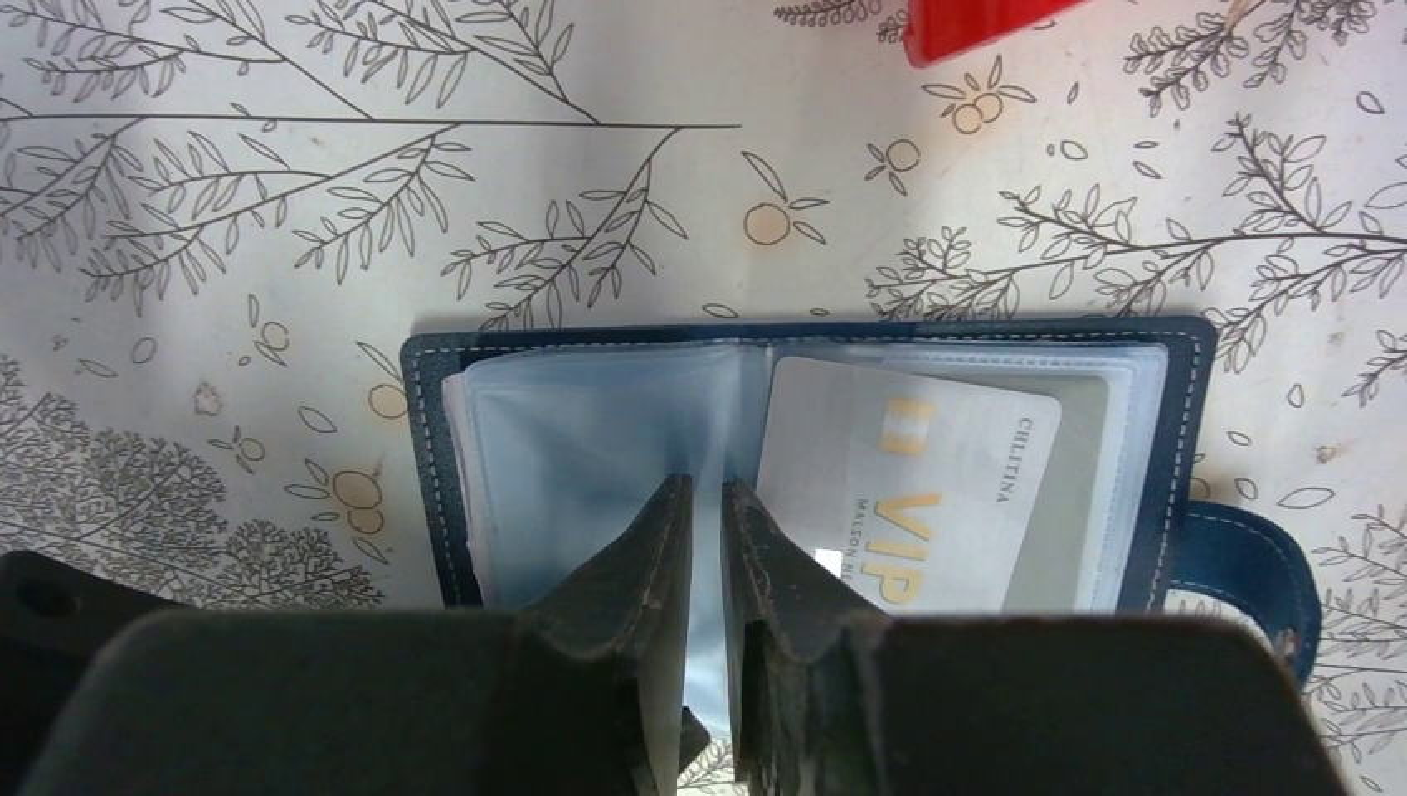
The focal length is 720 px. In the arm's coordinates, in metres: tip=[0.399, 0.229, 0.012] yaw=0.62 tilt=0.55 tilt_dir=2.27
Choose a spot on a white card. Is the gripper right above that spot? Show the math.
White card: pixel (906, 455)
Spot straight below the gripper: (707, 488)
Error right in the image ≈ 0.040 m
Error up in the image ≈ 0.008 m
Image right, in the arm's axes = (cos(yaw), sin(yaw)) = (cos(0.62), sin(0.62)) = (0.814, 0.581)
Image up, in the arm's axes = (-sin(yaw), cos(yaw)) = (-0.581, 0.814)
Move = error right × image right + error up × image up = 0.040 × (0.814, 0.581) + 0.008 × (-0.581, 0.814) = (0.028, 0.030) m
Goal = tip + move = (0.399, 0.229) + (0.028, 0.030) = (0.427, 0.259) m
Length of the move = √(0.028² + 0.030²) = 0.041 m
Lined up (within 0.02 m)? 0.041 ≥ 0.02, so no
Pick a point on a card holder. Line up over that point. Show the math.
Card holder: pixel (1203, 548)
Spot straight below the gripper: (707, 488)
Error right in the image ≈ 0.106 m
Error up in the image ≈ -0.013 m
Image right, in the arm's axes = (cos(yaw), sin(yaw)) = (cos(0.62), sin(0.62)) = (0.814, 0.581)
Image up, in the arm's axes = (-sin(yaw), cos(yaw)) = (-0.581, 0.814)
Move = error right × image right + error up × image up = 0.106 × (0.814, 0.581) + (-0.013) × (-0.581, 0.814) = (0.094, 0.051) m
Goal = tip + move = (0.399, 0.229) + (0.094, 0.051) = (0.493, 0.280) m
Length of the move = √(0.094² + 0.051²) = 0.107 m
Lined up before moving (within 0.02 m)? 0.107 ≥ 0.02, so no
